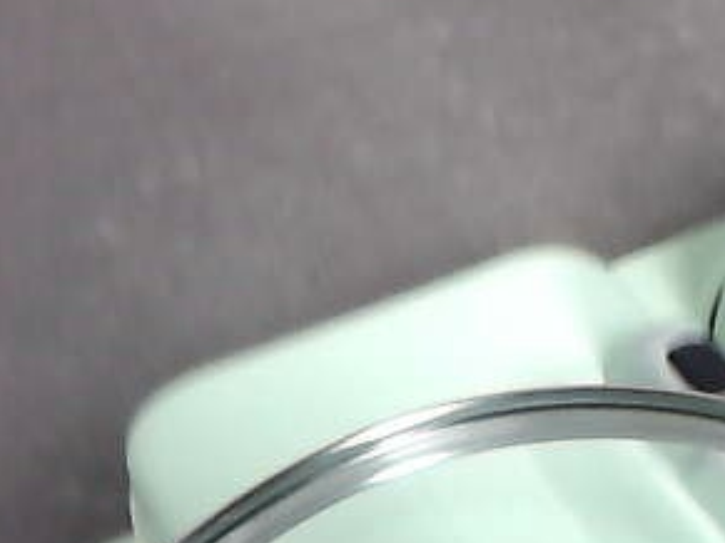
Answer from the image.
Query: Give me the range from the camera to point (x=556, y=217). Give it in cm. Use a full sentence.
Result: The camera is separated from point (x=556, y=217) by 50.1 centimeters.
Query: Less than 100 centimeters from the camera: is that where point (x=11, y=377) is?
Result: Yes
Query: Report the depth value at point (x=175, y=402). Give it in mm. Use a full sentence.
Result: In this image, the depth of point (x=175, y=402) is roughly 339 millimeters.
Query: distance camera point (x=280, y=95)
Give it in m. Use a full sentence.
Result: The depth of point (x=280, y=95) is 0.554 meters.
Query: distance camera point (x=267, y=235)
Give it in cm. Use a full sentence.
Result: Point (x=267, y=235) lies at roughly 49.6 centimeters from the camera.
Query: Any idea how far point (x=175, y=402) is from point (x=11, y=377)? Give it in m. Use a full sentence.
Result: Going straight from point (x=175, y=402) to point (x=11, y=377) covers 0.136 meters.
